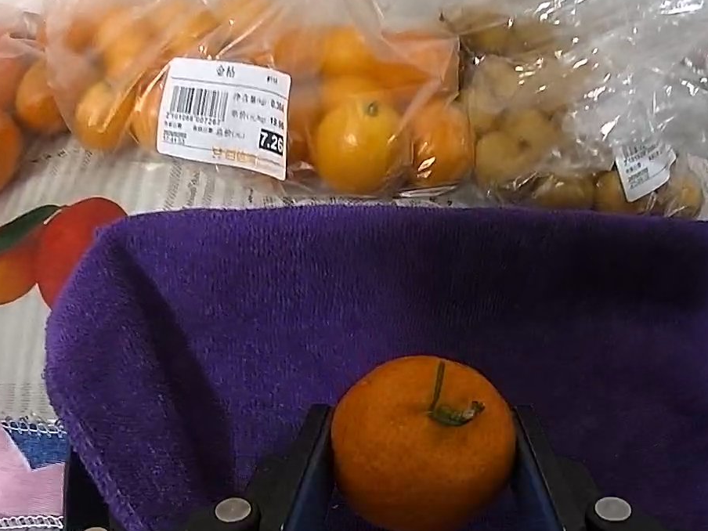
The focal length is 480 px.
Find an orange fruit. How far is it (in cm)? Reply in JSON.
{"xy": [357, 146], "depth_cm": 14.7}
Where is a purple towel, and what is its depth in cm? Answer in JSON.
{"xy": [657, 344], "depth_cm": 15.6}
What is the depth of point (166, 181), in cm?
16.6
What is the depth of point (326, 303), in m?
0.128
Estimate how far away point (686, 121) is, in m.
0.154
